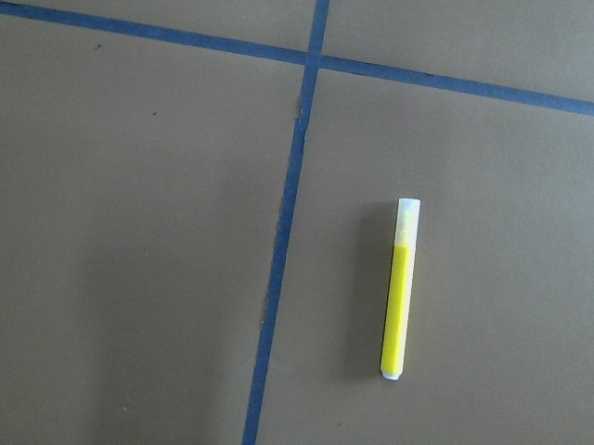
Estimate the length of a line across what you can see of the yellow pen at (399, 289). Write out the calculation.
True span ≈ 13.3 cm
Edge pixels: (390, 378), (409, 198)
Span in the image = √((409 - 390)² + (378 - 198)²) = 181 px
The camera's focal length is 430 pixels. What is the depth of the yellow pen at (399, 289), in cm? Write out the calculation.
Depth = focal length · true span / span in the image = 430 · 13.3 / 181 = 31.6 cm
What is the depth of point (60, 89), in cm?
32.0
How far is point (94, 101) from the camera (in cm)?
32.0
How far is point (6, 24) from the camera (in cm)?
31.9
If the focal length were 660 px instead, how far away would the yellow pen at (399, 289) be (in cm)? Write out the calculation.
Depth = focal length · true span / span in the image = 660 · 13.3 / 181 = 48.5 cm
